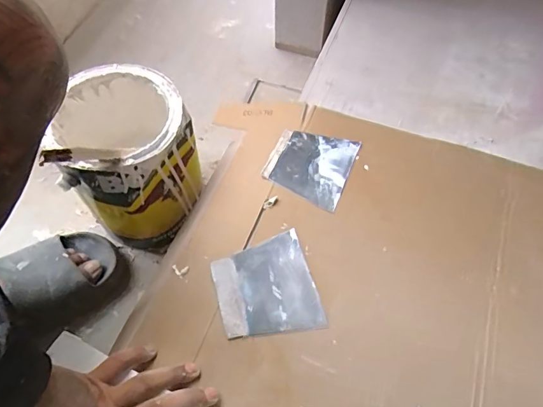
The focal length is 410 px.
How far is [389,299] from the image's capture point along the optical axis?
43.4 centimetres

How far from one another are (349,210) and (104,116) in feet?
1.100

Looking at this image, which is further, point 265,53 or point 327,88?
point 265,53

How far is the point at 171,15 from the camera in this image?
0.916 metres

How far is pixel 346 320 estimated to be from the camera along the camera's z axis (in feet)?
1.386

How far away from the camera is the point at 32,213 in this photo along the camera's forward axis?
671 mm

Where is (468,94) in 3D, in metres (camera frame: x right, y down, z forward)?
(0.289, -0.160, 0.596)

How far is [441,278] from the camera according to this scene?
44.2 cm

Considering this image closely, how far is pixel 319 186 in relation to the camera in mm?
506

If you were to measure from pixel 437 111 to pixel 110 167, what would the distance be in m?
0.442

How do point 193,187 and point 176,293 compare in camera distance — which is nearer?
point 176,293

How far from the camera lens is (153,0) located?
0.954 metres

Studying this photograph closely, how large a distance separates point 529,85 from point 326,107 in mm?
292

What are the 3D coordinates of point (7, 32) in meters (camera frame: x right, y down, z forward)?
(-0.168, -0.109, 0.268)

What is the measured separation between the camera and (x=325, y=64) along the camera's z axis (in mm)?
642

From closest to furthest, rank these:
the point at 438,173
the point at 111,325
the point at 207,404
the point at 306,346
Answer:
the point at 207,404
the point at 306,346
the point at 438,173
the point at 111,325

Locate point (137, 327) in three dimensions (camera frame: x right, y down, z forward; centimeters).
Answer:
(-14.0, 13.0, 43.5)

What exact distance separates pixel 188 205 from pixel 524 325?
0.442 meters

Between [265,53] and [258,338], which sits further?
[265,53]

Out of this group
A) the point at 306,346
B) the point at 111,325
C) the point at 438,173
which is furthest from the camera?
the point at 111,325

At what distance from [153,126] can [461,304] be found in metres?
0.430

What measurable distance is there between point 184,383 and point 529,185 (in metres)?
0.458

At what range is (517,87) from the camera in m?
0.583
